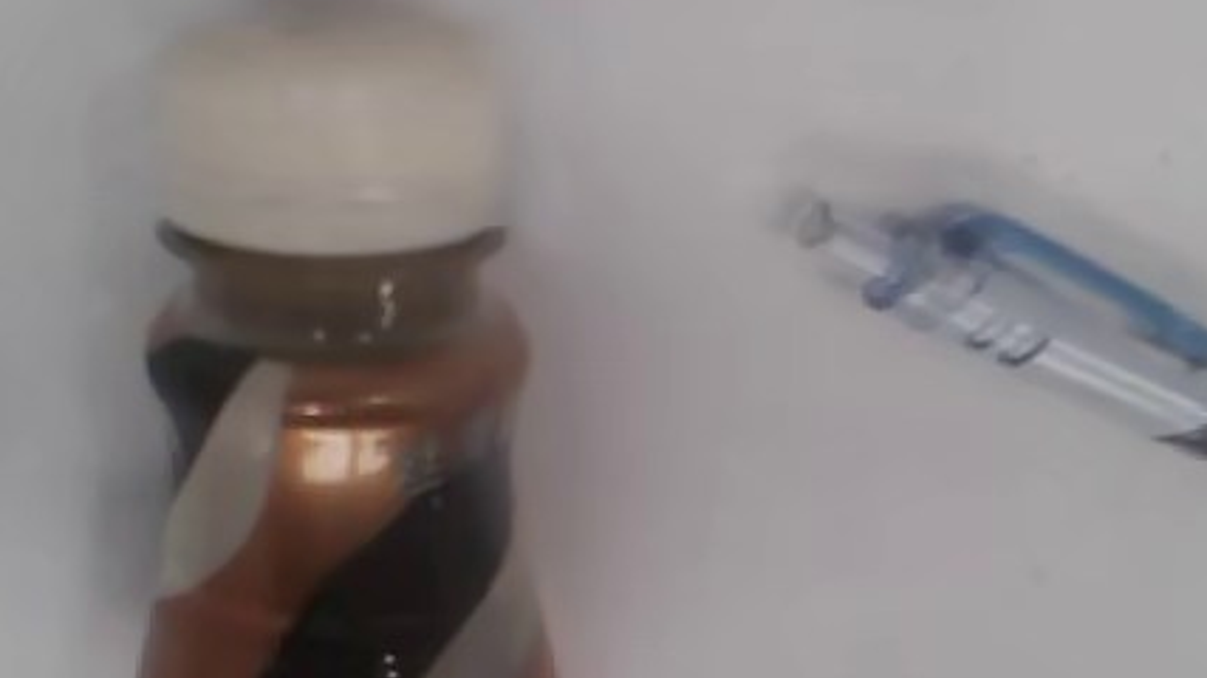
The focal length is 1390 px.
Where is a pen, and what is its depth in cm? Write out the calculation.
Pixel: (968, 275)
Opposite edges: (1067, 397), (1123, 277)
Apparent size = √((1123 - 1067)² + (397 - 277)²) = 132 px
Actual size ≈ 1.5 cm
Distance from the camera = focal length · actual size / apparent size = 1390 · 1.5 / 132 = 15.8 cm
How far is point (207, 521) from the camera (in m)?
0.132
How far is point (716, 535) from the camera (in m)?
0.182
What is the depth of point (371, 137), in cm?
11.6
